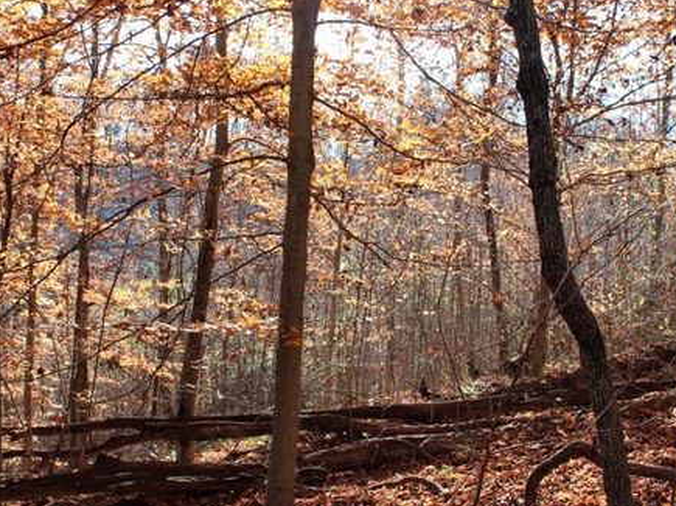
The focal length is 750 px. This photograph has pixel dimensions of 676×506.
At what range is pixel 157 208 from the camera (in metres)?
14.7

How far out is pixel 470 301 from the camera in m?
22.8

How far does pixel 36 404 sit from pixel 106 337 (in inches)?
287

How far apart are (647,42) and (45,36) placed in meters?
5.07

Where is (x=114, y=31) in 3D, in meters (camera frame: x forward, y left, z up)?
(8.98, 2.52, 2.50)

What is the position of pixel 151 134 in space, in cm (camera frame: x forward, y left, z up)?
(1205, 285, 182)

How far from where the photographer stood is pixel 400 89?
35.1 ft

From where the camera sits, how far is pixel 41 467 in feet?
37.3

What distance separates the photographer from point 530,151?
3.44 meters

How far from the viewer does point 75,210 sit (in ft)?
50.1

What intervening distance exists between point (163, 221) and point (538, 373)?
254 inches

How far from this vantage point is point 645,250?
2235 centimetres

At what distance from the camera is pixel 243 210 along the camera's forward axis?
840 inches

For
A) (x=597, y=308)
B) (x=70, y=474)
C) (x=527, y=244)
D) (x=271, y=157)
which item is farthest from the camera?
(x=527, y=244)

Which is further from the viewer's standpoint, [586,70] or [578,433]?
[586,70]

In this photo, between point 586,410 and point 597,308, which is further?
point 597,308

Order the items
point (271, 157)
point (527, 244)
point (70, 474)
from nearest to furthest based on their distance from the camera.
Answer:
point (271, 157) → point (70, 474) → point (527, 244)

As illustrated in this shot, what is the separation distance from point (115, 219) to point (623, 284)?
9.33 m

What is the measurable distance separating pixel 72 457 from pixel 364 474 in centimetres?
408

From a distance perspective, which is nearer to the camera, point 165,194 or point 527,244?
point 165,194

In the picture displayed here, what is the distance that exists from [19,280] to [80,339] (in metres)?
4.00

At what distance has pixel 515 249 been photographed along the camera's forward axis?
15.6 metres

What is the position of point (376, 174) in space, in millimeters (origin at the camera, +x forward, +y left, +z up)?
(9707, -514, 996)
